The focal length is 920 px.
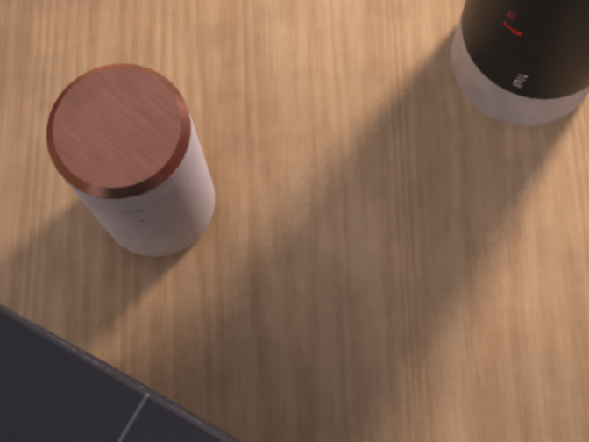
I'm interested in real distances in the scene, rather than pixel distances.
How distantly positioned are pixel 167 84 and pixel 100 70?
0.104ft

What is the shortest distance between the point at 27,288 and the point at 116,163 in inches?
5.74

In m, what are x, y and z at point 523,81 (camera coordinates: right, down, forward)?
(0.123, -0.074, 0.490)

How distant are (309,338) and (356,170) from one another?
103 mm

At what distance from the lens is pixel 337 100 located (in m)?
0.551

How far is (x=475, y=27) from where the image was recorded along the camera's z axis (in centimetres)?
48.8

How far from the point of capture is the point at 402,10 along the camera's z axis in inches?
22.28

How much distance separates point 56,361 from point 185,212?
243 millimetres

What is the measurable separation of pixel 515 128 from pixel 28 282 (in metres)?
0.297

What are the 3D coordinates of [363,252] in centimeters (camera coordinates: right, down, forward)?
(3.9, 1.8, 52.6)

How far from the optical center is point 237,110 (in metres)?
0.550

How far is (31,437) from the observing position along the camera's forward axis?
0.226m

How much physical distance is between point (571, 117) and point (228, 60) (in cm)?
20.9

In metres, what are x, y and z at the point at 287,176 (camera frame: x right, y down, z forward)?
(-0.004, -0.026, 0.538)

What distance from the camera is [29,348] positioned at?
232mm

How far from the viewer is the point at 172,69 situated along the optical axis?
1.828 feet

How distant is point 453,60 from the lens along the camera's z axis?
0.549 meters

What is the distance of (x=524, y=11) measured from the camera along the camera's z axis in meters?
0.432
